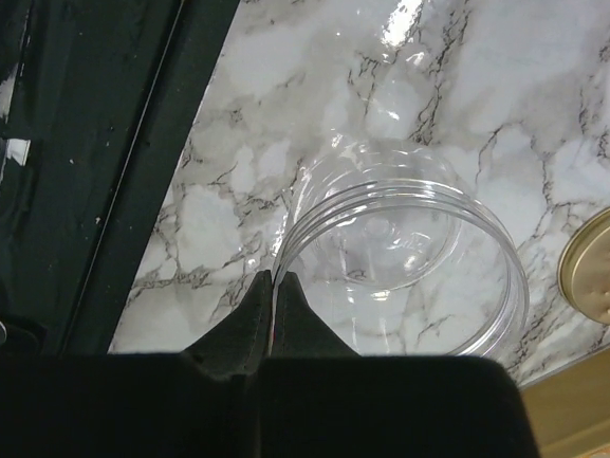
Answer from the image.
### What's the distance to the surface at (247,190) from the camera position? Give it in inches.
Around 9.3 inches.

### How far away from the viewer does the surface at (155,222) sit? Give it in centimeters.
24.5 centimeters from the camera.

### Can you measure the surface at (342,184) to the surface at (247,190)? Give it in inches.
It's about 2.1 inches.

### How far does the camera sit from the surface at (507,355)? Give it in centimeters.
Approximately 29.0 centimeters.

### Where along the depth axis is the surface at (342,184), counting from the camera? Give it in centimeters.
Depth: 23.1 centimeters.

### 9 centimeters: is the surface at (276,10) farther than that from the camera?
Yes

